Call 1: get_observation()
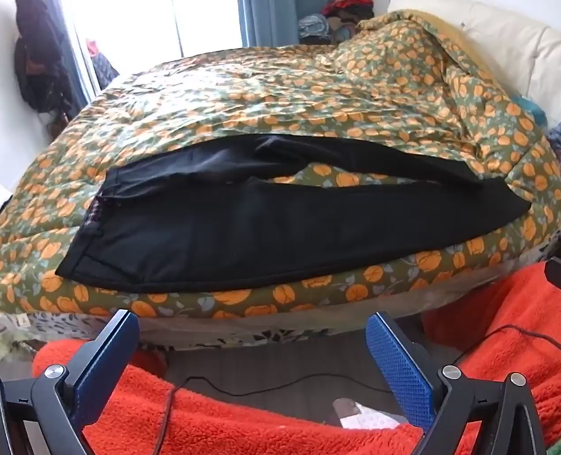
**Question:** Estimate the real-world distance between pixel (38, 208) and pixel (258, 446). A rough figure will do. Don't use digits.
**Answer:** Seven hundred fifty millimetres

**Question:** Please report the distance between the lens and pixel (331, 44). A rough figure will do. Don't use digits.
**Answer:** Two thousand one hundred thirty-two millimetres

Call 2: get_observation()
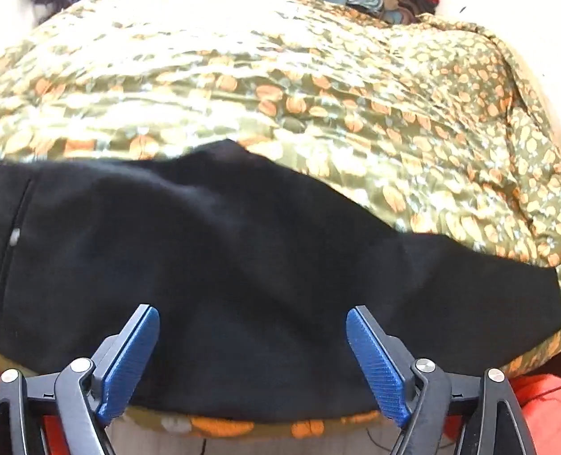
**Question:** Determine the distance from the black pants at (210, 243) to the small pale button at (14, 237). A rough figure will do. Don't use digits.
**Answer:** One hundred seventy-four millimetres

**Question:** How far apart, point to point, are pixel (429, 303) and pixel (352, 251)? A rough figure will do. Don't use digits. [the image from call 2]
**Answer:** One hundred nine millimetres

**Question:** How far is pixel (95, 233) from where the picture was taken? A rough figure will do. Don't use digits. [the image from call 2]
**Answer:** One hundred eighty-five millimetres

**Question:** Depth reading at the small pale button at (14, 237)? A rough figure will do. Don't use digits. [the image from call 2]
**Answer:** One hundred forty-six millimetres

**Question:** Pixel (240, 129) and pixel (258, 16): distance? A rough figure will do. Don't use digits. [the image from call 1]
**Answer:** One thousand nine hundred fifty-four millimetres

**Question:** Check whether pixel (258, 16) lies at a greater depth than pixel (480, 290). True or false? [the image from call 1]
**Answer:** True

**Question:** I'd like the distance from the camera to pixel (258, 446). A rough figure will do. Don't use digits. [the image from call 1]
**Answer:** One hundred seventy millimetres

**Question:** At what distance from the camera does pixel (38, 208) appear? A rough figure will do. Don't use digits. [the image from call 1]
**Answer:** Five hundred twenty millimetres

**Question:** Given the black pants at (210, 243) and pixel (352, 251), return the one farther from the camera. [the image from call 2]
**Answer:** Pixel (352, 251)

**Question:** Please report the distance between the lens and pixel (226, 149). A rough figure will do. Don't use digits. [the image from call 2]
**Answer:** Two hundred sixty-four millimetres

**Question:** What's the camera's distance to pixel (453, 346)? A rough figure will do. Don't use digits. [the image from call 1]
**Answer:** Five hundred ninety-six millimetres

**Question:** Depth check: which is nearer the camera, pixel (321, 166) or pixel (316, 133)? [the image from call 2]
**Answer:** Pixel (321, 166)

